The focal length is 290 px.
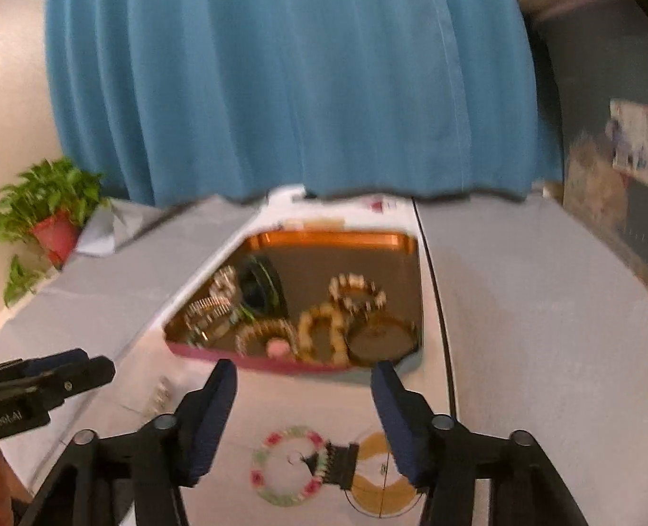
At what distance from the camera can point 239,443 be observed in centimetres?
16.6

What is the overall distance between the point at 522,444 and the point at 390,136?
1.717ft

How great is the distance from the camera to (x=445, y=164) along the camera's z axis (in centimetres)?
46.7

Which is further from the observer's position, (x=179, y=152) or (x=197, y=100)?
(x=179, y=152)

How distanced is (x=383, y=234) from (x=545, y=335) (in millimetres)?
255

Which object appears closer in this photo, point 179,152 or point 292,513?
point 292,513

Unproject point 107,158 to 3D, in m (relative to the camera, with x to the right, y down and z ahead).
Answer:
(-0.600, -0.315, 0.620)

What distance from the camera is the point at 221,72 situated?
488 millimetres

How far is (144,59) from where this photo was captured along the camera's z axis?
0.47m

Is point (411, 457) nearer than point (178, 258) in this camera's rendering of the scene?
Yes

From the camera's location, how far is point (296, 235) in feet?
1.46

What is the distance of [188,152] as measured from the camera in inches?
25.26

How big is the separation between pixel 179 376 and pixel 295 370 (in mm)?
110

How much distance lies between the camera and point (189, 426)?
0.07 m

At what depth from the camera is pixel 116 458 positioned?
50mm

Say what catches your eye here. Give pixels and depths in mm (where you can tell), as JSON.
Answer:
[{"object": "green-and-pink beaded bracelet", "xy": [290, 467]}, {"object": "blue curtain", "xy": [302, 85], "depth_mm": 468}, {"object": "red pot", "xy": [50, 222]}]

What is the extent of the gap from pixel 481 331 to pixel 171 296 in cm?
36.6

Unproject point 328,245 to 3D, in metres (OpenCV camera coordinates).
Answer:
(0.006, -0.026, 0.425)
